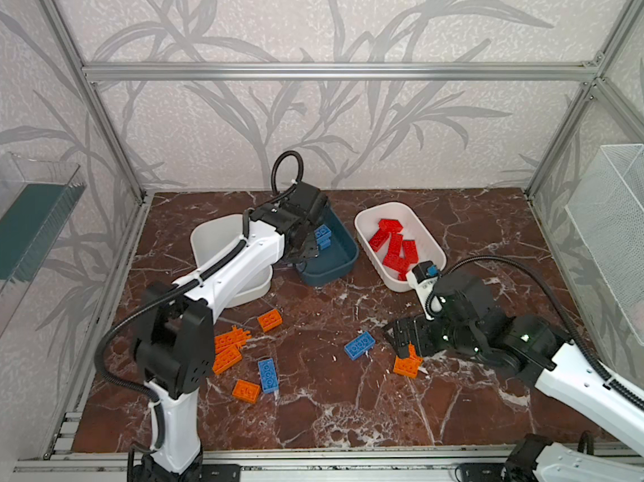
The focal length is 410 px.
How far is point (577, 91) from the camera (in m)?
1.018
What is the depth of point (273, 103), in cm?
105.0
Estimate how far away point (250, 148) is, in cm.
115.8
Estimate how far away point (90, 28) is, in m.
0.897
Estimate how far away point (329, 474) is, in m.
0.770
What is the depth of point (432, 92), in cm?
103.8
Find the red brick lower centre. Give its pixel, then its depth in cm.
(393, 259), 105.7 cm
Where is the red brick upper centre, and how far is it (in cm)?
(385, 227), 109.6 cm
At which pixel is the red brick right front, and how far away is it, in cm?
(379, 239), 108.7 cm
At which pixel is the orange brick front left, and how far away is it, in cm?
(246, 390), 85.0 cm
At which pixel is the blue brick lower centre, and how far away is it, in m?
(355, 348), 0.908 m
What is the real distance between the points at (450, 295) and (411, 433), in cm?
38.8
